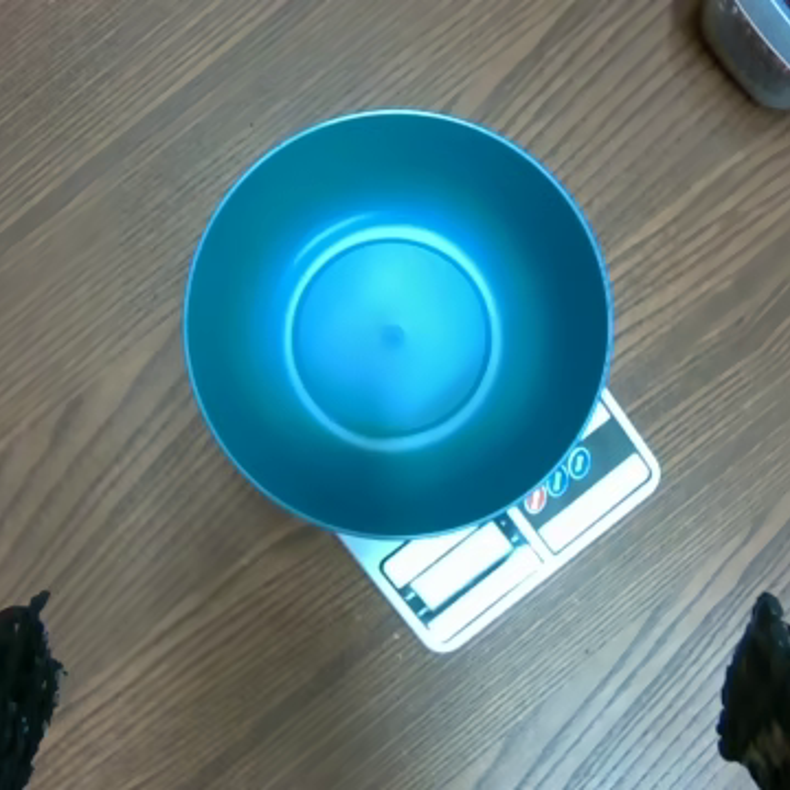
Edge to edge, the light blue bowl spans 16.6 cm.
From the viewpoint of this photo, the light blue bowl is 34.2 cm away.
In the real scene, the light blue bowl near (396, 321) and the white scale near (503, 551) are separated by 12.9 cm, point to point.
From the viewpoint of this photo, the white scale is 36.4 cm away.
